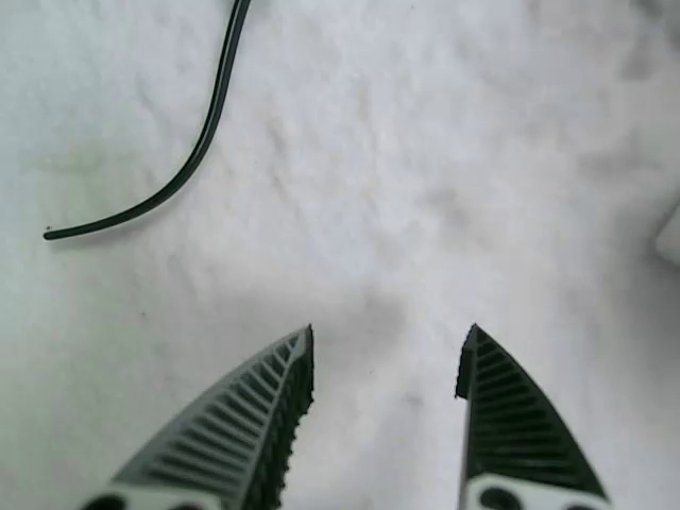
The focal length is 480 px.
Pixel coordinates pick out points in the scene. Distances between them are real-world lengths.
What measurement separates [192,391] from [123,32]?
4.37 inches

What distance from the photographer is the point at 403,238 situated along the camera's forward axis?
0.449 feet

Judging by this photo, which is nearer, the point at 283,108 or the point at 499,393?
the point at 499,393

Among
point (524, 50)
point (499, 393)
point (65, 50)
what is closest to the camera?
point (499, 393)

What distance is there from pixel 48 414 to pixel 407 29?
16.3 centimetres

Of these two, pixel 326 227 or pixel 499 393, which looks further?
pixel 326 227

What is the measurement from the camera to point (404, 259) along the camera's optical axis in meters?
0.137

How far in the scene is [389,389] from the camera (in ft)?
0.463

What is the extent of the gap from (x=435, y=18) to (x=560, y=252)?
2.81 inches

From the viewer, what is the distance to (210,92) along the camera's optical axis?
14.3 centimetres

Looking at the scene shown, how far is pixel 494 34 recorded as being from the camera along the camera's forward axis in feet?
0.423

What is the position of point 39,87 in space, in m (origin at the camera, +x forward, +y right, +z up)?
(0.152, -0.091, 0.051)

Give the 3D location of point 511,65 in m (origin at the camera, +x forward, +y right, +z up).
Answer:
(0.129, 0.048, 0.049)

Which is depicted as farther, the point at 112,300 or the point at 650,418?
the point at 112,300

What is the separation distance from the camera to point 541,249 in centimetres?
13.2

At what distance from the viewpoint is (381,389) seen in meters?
0.141

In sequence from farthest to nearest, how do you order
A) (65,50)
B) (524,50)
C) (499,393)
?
(65,50)
(524,50)
(499,393)

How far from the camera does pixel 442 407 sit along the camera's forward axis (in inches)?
5.50

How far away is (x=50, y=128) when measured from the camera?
0.153 meters

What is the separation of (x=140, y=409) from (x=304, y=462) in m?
0.054

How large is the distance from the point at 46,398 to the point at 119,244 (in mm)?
58

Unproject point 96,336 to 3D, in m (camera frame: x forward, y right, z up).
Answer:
(0.155, -0.075, -0.028)

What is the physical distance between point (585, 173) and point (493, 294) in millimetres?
40
